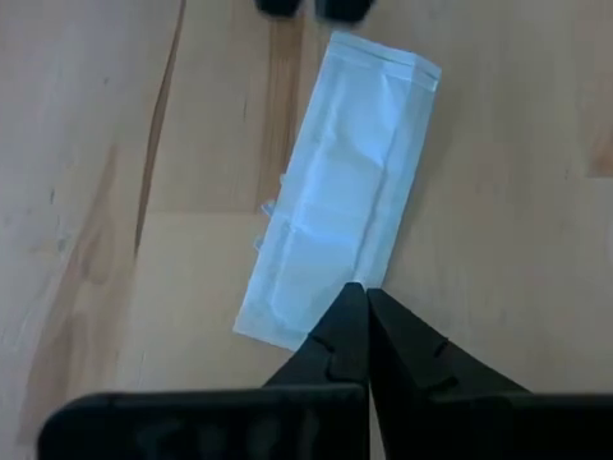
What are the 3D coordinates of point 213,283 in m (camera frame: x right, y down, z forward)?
(-0.021, 0.012, 0.094)

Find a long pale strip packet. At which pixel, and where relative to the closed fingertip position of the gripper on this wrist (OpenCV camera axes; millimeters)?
(336, 192), offset (-10, -29, -11)

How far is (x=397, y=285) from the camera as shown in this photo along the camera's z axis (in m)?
0.091

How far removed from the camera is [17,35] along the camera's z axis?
12.3 cm

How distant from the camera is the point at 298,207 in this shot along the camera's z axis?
0.098 m

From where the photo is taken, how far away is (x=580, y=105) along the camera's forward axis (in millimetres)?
98

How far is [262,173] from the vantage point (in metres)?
0.102

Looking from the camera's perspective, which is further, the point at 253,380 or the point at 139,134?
the point at 139,134

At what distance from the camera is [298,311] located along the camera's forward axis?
9.3 cm

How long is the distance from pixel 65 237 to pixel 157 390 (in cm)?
4.4

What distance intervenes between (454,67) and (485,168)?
0.029 m

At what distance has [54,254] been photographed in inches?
4.05

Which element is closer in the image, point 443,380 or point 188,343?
point 443,380

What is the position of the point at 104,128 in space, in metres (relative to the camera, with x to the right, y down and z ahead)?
(-0.053, -0.026, 0.111)

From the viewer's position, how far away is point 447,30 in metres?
0.108

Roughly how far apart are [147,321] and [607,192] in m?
0.109

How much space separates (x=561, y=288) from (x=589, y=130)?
0.040 metres

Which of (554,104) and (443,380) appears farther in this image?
(554,104)
